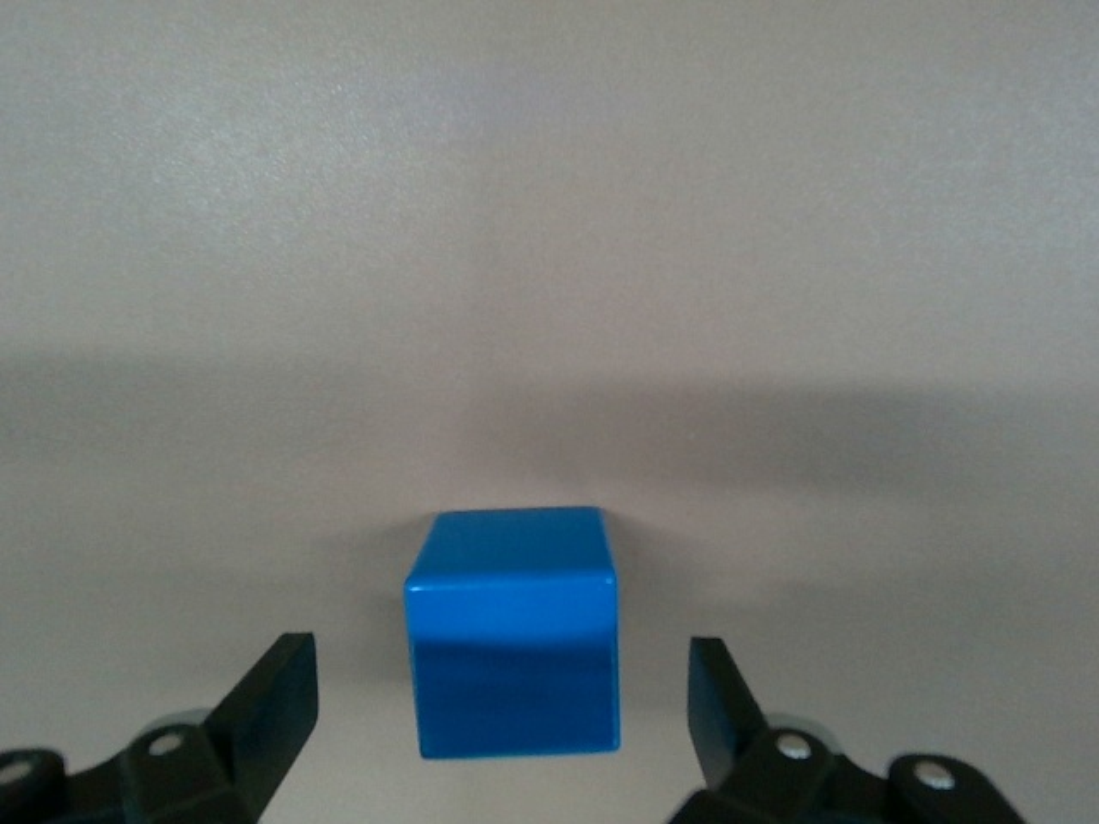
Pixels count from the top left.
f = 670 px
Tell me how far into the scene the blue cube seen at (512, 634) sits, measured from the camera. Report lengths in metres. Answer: Around 0.160 metres.
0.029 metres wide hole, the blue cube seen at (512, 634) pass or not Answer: No.
